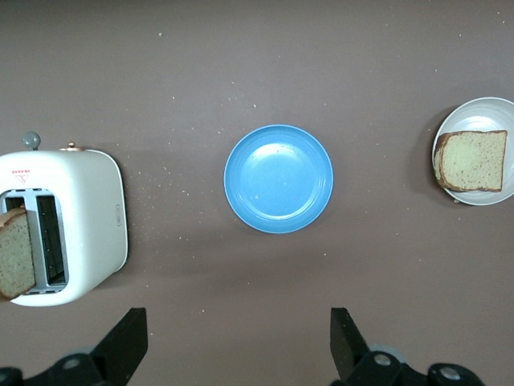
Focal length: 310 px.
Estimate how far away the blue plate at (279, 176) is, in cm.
57.1
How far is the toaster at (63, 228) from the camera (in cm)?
43.7
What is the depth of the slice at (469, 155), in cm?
55.8
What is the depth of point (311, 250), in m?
0.61
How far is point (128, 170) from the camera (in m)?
0.58
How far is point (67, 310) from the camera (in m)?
0.61
